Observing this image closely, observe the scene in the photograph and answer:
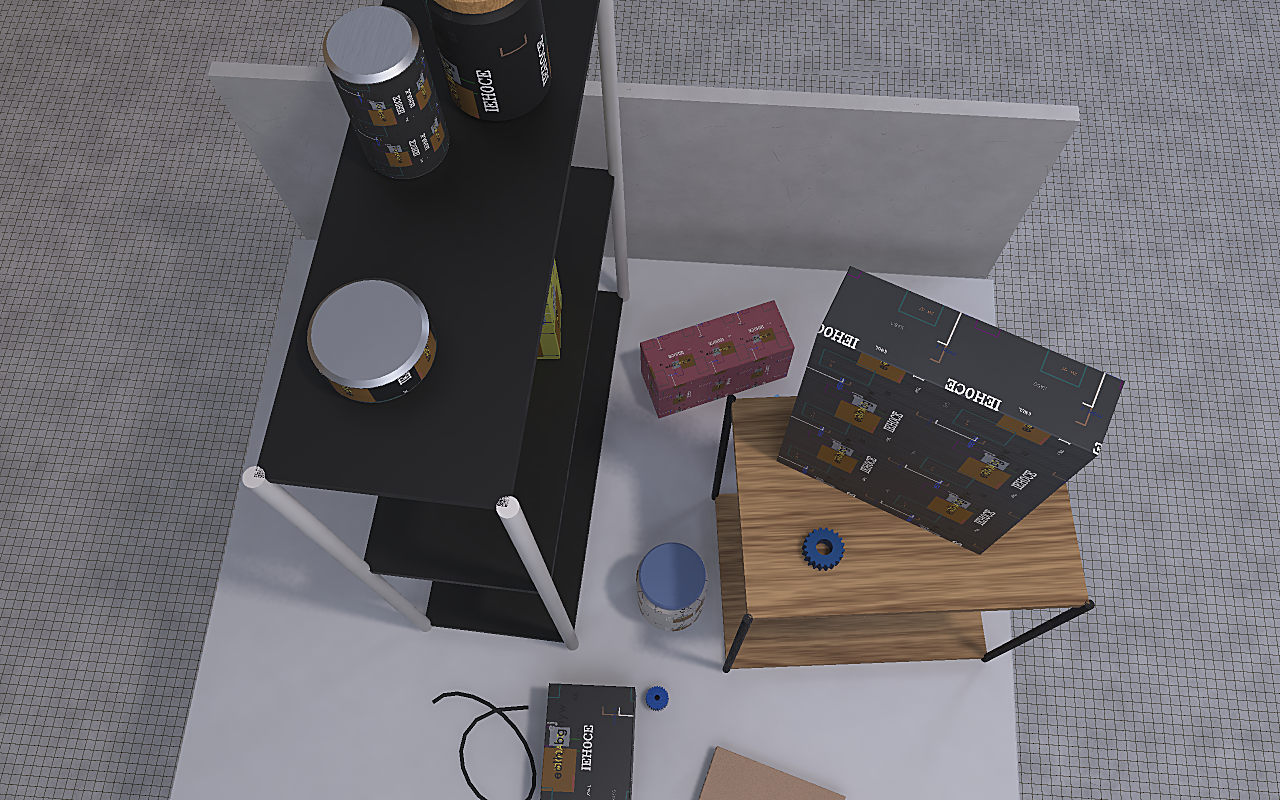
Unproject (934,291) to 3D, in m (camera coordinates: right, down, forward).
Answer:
(0.396, -0.146, 1.444)

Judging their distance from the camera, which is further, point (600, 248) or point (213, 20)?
point (213, 20)

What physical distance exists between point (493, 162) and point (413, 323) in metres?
0.165

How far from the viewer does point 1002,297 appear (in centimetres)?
230.9

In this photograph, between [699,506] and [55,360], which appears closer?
[699,506]

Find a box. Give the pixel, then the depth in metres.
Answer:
(941, 413), 0.765 metres

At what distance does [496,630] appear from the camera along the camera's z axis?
1276 mm

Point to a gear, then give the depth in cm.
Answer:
(653, 695), 123.5 cm

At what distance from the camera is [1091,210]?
7.825 ft

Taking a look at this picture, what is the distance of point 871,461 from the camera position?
2.960 feet

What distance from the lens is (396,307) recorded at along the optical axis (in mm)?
750

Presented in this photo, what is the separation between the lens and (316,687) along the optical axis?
1.265 metres

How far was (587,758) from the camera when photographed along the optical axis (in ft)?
3.786

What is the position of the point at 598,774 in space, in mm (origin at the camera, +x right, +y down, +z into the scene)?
(-44, 400, 1148)

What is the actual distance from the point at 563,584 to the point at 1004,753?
544mm

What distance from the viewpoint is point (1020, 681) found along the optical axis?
201.4cm

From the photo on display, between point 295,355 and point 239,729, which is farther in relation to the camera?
point 239,729

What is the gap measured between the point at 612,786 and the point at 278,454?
1.927 ft

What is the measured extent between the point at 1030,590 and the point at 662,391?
0.501m
